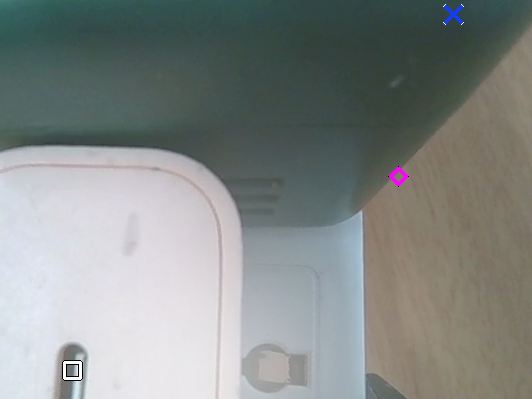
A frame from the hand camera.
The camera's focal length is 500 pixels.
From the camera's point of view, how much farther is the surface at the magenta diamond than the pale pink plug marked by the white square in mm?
approximately 98 mm
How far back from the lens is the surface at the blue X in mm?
approximately 35 mm
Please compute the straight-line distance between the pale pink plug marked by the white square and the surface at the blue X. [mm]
approximately 39 mm
